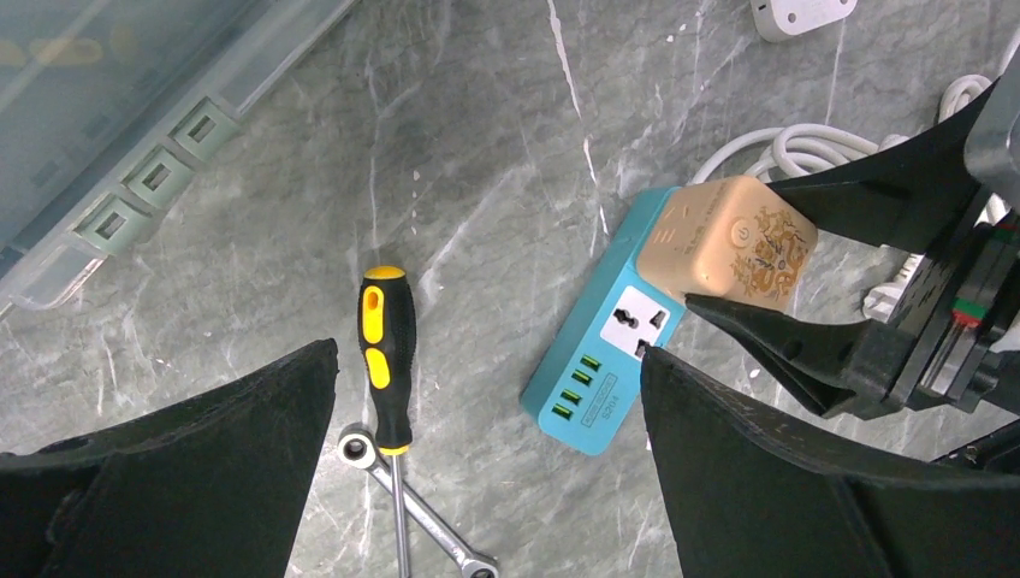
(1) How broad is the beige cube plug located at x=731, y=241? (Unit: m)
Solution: 0.074 metres
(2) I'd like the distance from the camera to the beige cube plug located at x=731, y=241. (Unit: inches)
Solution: 9.2 inches
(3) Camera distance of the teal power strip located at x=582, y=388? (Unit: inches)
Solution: 11.5 inches
